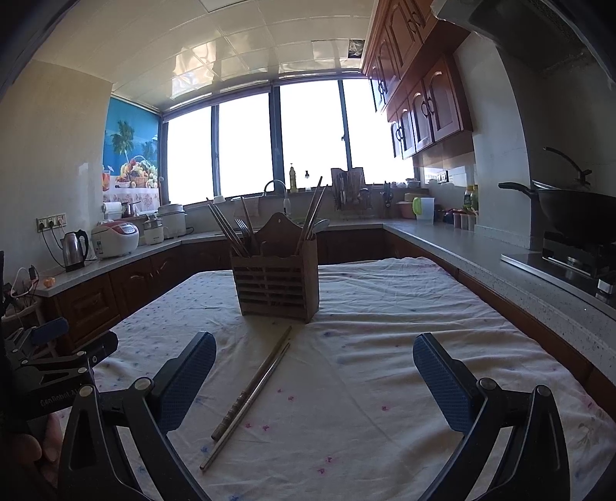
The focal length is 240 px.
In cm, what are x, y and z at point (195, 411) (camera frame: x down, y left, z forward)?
(15.6, 12.5, 19.4)

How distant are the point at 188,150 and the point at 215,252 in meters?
1.413

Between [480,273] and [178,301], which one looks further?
[178,301]

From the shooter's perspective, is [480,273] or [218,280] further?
[218,280]

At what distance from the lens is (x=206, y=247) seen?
5.038 ft

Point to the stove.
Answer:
(571, 257)

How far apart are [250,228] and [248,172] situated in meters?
1.921

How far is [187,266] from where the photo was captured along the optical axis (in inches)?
62.38

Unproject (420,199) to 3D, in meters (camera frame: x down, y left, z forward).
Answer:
(-0.376, -0.620, 1.228)

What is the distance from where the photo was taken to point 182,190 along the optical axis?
218.4 cm

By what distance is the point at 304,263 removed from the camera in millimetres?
373

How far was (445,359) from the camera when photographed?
7.8 cm

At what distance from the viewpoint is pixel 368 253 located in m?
1.468

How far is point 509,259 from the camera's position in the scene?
0.408m

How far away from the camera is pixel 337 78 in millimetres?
1779

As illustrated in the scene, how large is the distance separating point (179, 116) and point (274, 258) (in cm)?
269.8

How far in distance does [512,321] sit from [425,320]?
17.4cm

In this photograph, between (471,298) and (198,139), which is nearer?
(471,298)
